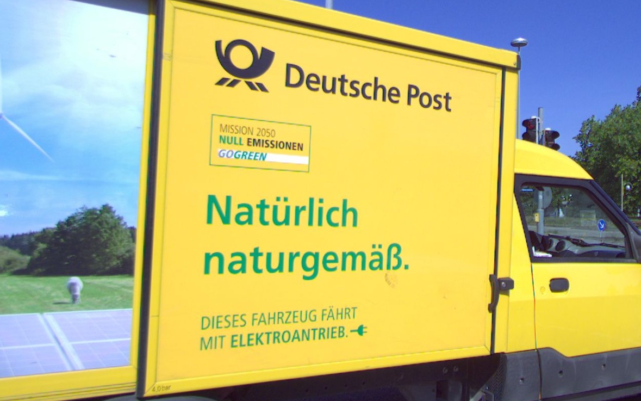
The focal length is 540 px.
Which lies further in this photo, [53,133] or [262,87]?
[262,87]

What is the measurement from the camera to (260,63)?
2.19 metres

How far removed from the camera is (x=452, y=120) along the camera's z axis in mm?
2509

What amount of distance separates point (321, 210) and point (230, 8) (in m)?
0.84

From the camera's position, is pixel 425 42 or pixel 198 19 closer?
pixel 198 19

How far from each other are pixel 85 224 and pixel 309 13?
1130 mm

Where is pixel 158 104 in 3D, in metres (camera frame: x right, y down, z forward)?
(-0.58, -0.34, 2.06)

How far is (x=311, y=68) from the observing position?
225cm

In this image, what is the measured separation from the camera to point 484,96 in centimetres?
253

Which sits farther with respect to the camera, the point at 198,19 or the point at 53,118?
the point at 198,19

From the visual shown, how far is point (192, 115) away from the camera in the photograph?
2.09 metres

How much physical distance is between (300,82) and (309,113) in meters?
0.13

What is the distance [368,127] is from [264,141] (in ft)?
1.52

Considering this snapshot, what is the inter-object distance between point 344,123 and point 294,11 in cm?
48

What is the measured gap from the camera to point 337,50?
229 centimetres

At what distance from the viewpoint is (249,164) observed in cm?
219

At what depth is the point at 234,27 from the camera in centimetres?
213

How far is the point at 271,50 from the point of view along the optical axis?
2.19m

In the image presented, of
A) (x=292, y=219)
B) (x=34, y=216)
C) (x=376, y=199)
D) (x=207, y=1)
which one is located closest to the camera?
(x=34, y=216)

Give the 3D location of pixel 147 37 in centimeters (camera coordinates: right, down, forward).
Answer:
(-62, -57, 204)

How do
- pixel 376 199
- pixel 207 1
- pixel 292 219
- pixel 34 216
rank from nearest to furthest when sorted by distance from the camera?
pixel 34 216
pixel 207 1
pixel 292 219
pixel 376 199

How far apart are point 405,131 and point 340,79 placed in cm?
39

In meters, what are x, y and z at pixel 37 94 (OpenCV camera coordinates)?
(-0.92, -0.34, 1.91)
